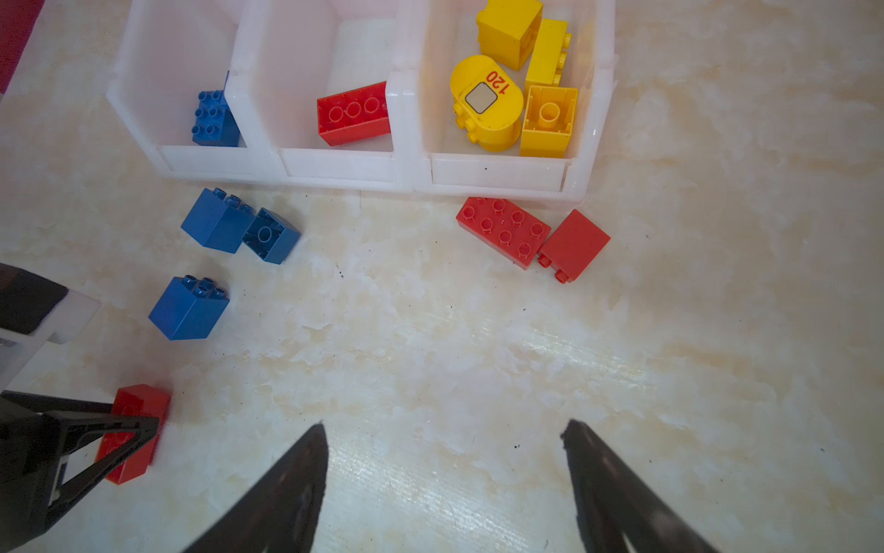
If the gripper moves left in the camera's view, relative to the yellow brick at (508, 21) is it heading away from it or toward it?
away from it
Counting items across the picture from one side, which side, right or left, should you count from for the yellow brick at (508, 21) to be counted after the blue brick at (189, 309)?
left
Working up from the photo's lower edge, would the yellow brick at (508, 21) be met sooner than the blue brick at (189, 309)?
no
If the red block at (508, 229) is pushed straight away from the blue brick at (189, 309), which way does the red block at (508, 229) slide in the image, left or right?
right
